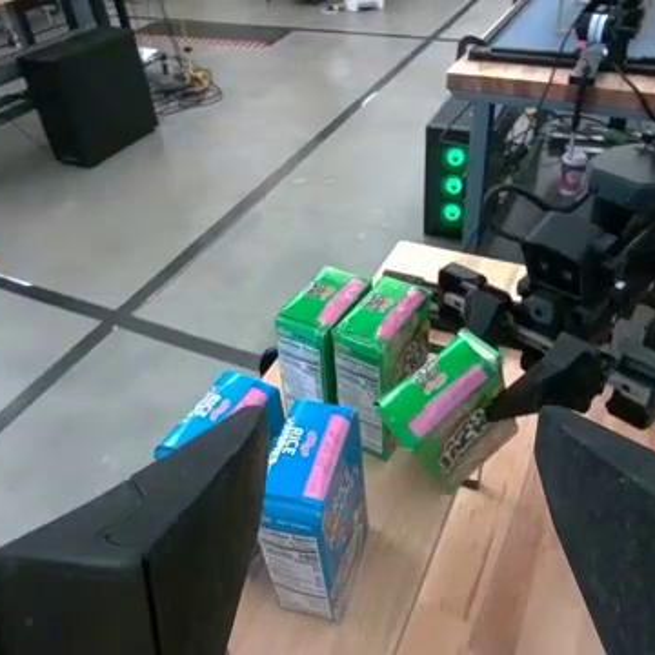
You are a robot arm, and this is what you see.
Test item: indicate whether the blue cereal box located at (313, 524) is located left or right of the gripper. Left
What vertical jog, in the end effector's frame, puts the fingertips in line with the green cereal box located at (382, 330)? 78 millimetres down
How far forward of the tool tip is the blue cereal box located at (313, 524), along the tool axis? Approx. 151 millimetres
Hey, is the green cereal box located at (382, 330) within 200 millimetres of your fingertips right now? Nope
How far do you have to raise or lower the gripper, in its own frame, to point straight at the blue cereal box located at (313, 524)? 139 millimetres down
